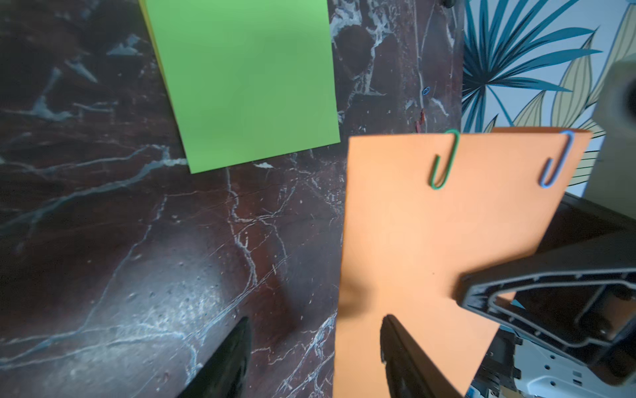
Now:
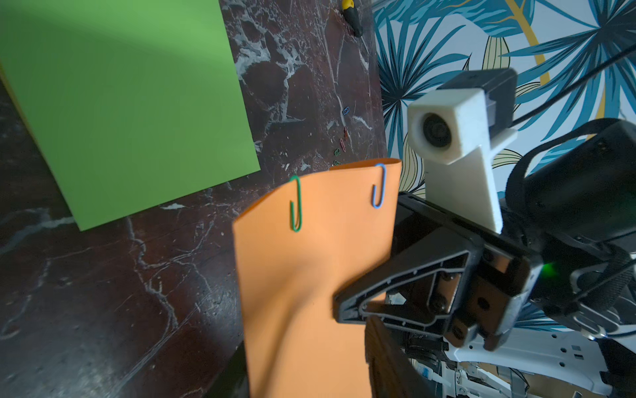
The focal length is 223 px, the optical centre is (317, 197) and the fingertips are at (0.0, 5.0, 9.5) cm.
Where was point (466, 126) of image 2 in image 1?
out of view
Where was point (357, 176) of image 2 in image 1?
[530, 143]
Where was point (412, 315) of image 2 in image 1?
[550, 326]
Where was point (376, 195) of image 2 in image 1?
[548, 171]
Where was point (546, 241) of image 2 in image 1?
out of view
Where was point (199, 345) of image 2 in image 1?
[272, 307]
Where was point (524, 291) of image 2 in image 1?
out of view
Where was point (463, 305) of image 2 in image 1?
[632, 338]
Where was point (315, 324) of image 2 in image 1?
[431, 297]
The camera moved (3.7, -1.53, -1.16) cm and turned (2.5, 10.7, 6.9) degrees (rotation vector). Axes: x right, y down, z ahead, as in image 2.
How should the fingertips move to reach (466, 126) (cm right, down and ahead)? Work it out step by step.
Same point in image 1: out of view, so can't triangulate
Depth by eye ≈ 10.7 cm
Right of the camera ≈ 7.2 cm
Down from the camera ≈ -3.2 cm
Offset = (right, down, depth) - fingertips = (7.2, -3.2, 10.7) - (0.0, 5.0, 9.5) = (7.2, -8.2, 1.2) cm
Would closing now pinch that exact spot? no
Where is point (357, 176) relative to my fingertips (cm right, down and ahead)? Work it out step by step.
Same point in image 1: (530, 143)
Lens distortion: small
Without the rotation = (530, 143) rotated by (-2.5, -10.7, -6.9) degrees = (454, 141)
Disparity in x = 454 - 357 = 97 px
Pixels from centre = 454 - 317 = 137 px
Depth = (focal length × move right - pixels from centre × move ahead) / disparity = (223 × 3.7 - 137 × (-1.16)) / 97 = (825.1 - (-158.92)) / 97 = 984.02 / 97 = 10.1 cm
Right of the camera = (x - centre x) × depth / focal length = (357 - 317) × 10.1 / 223 = 1.8 cm
Down from the camera = (y - centre y) × depth / focal length = (176 - 197) × 10.1 / 223 = -1.0 cm
Offset = (right, down, depth) - fingertips = (1.8, -1.0, 10.1) - (0.0, 5.0, 9.5) = (1.8, -6.0, 0.6) cm
Would closing now pinch that exact spot? no
